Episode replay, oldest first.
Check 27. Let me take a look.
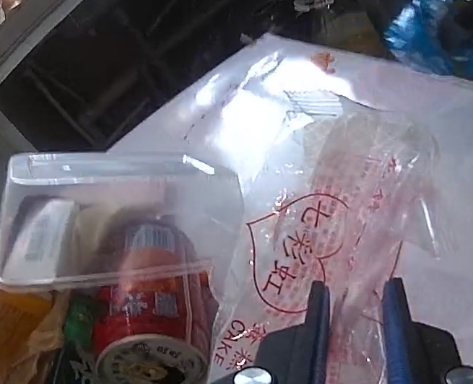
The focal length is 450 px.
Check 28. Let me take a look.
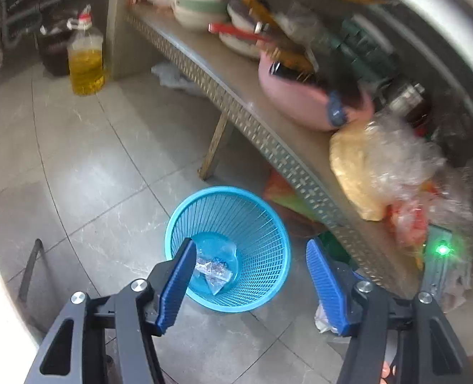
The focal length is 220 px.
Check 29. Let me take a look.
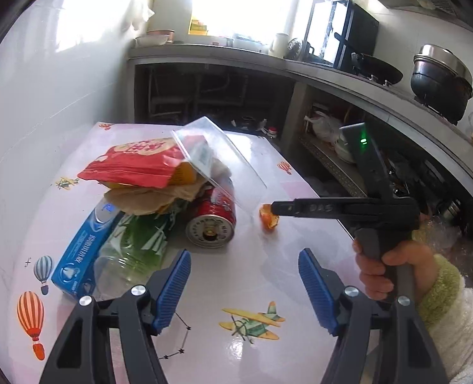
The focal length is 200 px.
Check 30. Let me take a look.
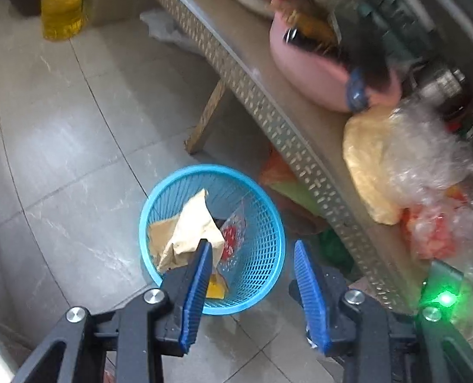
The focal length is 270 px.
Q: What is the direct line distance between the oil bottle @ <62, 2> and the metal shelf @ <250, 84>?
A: Approximately 0.741 metres.
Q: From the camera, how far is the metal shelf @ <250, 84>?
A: It's roughly 0.389 metres from the lens.
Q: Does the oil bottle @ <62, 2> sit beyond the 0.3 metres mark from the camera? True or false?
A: True.
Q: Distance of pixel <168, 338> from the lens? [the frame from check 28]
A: 0.468 metres from the camera.
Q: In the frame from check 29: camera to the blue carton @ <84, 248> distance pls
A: Close to 0.171 metres.
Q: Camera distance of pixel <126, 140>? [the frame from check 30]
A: Looks like 0.651 metres.
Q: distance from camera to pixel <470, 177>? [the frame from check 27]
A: I'd say 0.207 metres.
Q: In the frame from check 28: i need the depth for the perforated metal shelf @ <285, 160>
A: That's 0.384 metres.
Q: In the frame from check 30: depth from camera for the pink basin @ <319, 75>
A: It's roughly 0.338 metres from the lens.
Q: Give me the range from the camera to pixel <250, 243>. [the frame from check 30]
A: Estimated at 0.544 metres.
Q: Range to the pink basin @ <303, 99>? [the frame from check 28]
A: About 0.331 metres from the camera.
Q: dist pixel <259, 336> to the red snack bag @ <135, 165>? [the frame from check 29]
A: Roughly 0.224 metres.
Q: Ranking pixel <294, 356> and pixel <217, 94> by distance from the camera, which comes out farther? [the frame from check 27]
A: Pixel <217, 94>, I'd say.
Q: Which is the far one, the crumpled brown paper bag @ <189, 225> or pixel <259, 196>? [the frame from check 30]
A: I'd go with pixel <259, 196>.
